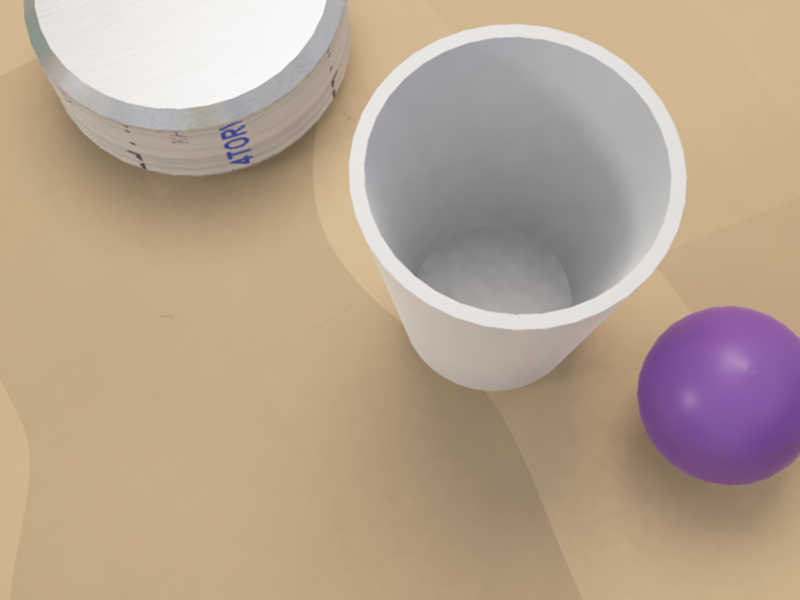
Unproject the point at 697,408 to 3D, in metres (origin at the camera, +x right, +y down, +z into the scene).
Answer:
(0.067, 0.024, 0.272)

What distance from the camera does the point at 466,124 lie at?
280 mm

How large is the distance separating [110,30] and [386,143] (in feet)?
0.308

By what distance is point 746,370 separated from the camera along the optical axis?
0.269 m

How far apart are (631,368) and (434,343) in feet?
0.220

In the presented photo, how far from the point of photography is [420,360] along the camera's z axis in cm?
31.5

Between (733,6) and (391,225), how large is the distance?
0.459ft

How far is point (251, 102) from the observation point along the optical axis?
0.999 feet

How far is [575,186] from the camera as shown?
0.956ft

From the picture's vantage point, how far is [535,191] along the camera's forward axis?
11.97 inches

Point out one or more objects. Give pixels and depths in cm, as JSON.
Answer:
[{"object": "cup", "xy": [513, 196], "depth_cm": 30.9}]

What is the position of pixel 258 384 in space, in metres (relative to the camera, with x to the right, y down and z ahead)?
(-0.037, 0.022, 0.314)

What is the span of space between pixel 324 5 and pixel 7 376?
0.416 feet

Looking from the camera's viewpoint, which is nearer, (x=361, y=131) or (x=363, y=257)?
(x=361, y=131)

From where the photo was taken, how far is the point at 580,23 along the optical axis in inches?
13.76

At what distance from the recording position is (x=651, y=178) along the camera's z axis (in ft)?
0.837

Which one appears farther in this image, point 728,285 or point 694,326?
point 728,285

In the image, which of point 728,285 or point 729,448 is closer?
point 729,448
